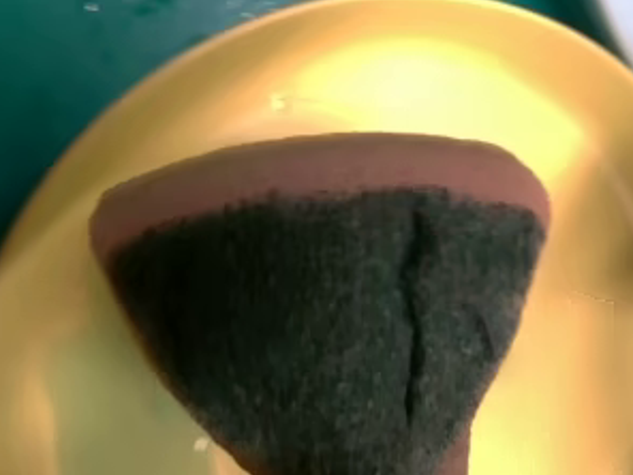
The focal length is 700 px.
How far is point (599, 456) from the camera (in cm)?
19.8
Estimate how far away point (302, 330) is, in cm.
8.0
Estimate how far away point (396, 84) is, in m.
0.157
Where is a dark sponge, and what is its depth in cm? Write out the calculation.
Pixel: (326, 307)
Edges: (218, 440), (396, 189)
Apparent span = sqrt((396 - 218)^2 + (440 - 189)^2) = 308 px
Actual span ≈ 3.7 cm
Distance from the camera = focal length * actual span / apparent span = 700 * 3.7 / 308 = 8.4 cm
